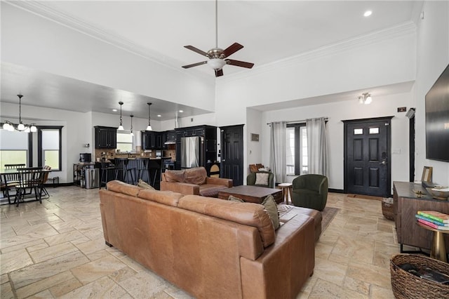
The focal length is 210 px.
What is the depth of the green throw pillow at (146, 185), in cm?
287.1
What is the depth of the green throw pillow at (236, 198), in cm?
202.3
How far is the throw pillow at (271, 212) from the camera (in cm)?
188.9
